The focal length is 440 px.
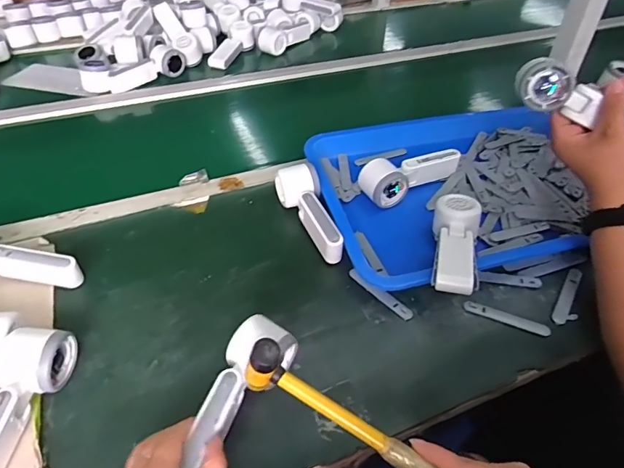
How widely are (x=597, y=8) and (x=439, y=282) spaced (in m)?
0.574

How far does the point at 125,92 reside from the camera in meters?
0.918

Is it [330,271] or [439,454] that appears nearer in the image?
[439,454]

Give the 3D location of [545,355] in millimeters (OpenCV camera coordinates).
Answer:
(260, 134, 501)

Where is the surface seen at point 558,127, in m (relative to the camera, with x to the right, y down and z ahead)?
(0.314, -0.137, 0.559)

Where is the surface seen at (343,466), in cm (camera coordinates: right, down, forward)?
(3.0, 21.5, 42.2)

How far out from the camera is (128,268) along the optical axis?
1.873 ft

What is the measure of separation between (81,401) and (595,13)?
2.989 feet

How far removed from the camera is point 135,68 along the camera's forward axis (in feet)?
3.008

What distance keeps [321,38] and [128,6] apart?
1.593 ft

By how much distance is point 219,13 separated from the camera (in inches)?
44.08

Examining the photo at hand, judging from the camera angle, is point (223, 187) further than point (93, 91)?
No

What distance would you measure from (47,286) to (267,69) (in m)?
0.751

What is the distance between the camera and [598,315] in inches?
20.99

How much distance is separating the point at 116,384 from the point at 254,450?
163 mm

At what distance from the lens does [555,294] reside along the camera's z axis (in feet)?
1.823

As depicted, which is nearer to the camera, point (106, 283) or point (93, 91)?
point (106, 283)

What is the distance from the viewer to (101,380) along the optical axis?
1.534ft

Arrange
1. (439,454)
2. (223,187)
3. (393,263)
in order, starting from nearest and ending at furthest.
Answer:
(439,454)
(393,263)
(223,187)

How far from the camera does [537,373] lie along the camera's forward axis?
19.10 inches

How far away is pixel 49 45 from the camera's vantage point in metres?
1.076

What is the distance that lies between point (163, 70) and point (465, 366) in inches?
32.85

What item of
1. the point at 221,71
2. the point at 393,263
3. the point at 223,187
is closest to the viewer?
the point at 393,263
